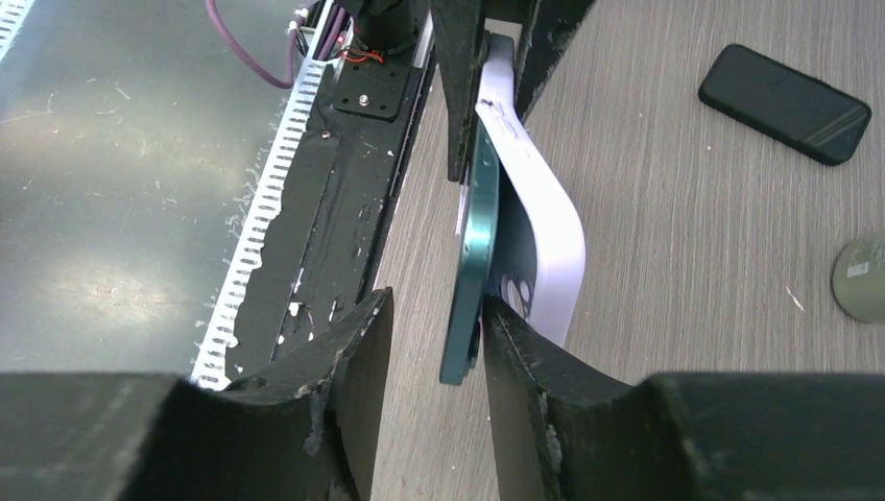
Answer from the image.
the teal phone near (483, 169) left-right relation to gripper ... Right
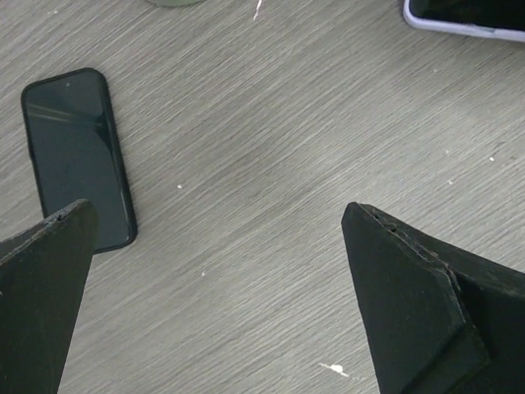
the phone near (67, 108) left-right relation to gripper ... Left
